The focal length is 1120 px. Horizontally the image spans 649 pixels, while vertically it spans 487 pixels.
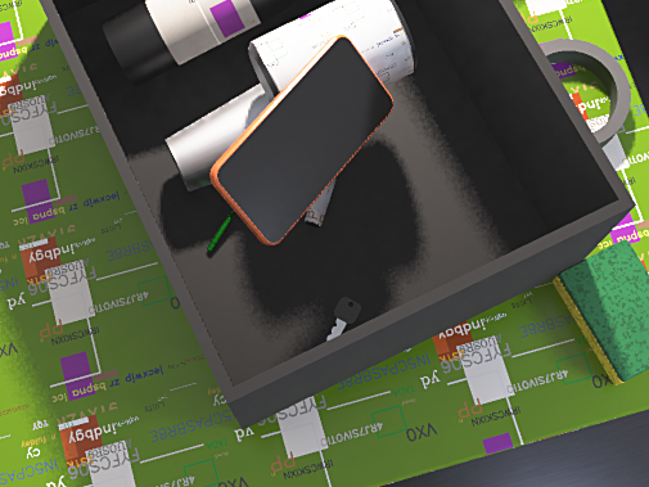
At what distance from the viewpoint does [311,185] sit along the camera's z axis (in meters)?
0.790

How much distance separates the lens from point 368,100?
814mm

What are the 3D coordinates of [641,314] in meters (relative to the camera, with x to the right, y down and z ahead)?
(0.244, 0.054, 0.880)

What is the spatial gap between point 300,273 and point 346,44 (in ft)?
0.666

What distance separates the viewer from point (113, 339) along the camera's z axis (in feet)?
2.946

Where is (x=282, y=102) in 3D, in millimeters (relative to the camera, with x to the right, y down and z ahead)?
(-29, -98, 772)

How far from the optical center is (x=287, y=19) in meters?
0.969

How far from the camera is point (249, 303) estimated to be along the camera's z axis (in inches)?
35.58

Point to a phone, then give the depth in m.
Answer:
(302, 140), 0.784 m

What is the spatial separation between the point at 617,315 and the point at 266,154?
1.020 feet

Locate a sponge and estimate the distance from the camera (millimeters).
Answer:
[621, 311], 881 millimeters

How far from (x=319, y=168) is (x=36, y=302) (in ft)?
0.906

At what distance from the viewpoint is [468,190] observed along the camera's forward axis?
93.0 cm

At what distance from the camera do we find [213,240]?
909 millimetres

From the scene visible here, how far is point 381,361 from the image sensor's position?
0.893 meters

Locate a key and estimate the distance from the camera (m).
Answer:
(345, 315), 0.899 m
